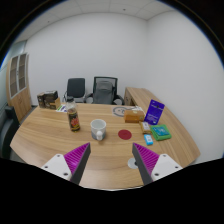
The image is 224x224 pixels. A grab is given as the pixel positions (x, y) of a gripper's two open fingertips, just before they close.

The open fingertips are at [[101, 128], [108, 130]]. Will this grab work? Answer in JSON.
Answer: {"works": true}

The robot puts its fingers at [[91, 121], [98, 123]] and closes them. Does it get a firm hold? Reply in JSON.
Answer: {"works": false, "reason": "finger_hits_object"}

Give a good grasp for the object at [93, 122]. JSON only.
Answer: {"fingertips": [[90, 131], [106, 130]]}

